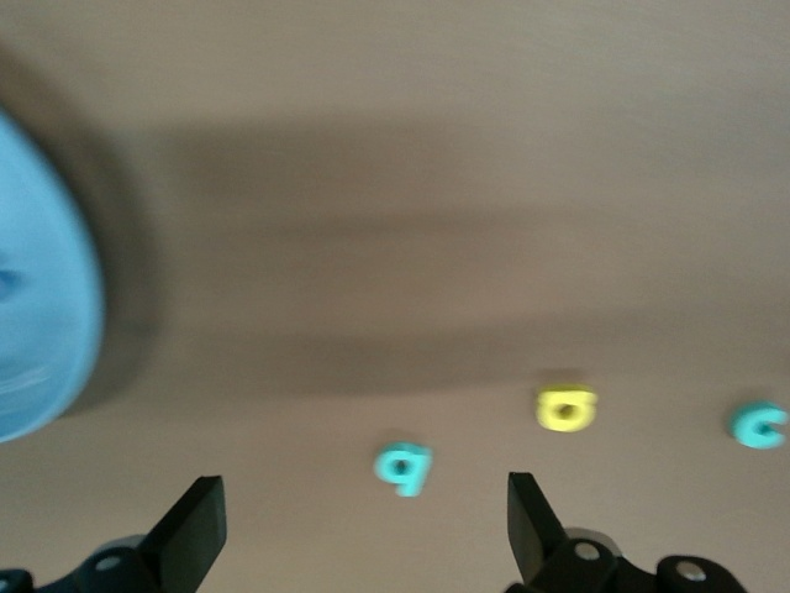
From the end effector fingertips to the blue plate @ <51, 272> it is 17.5 cm.
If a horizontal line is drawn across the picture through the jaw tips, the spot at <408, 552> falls below it.
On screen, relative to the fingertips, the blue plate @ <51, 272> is higher.
